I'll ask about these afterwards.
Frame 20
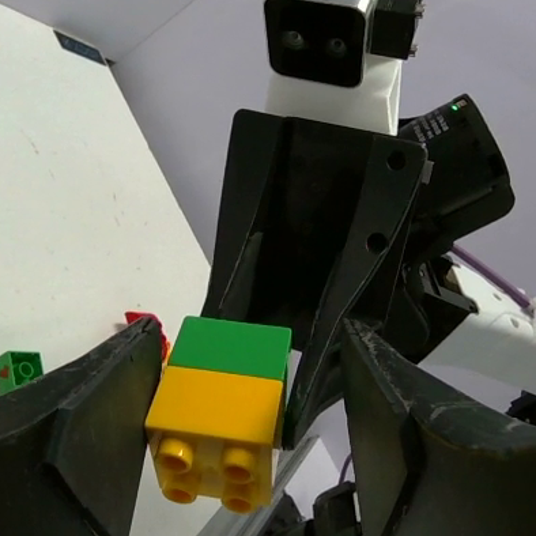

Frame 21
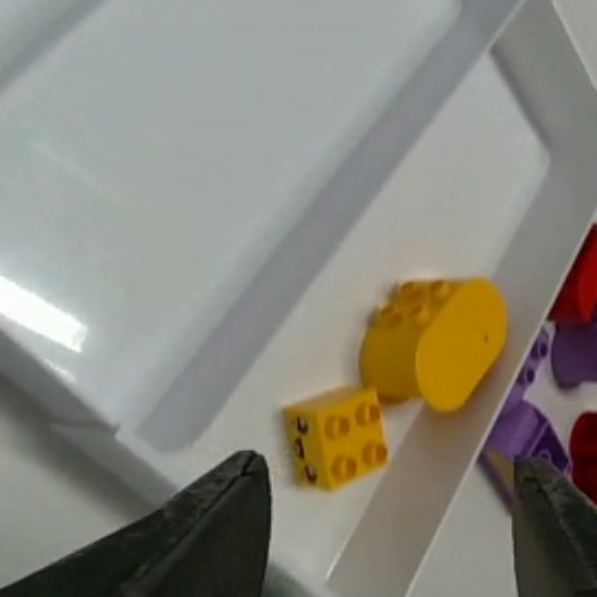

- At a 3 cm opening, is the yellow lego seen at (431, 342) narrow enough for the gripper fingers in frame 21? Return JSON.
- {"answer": false}
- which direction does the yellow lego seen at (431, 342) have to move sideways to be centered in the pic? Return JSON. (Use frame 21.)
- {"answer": "left"}
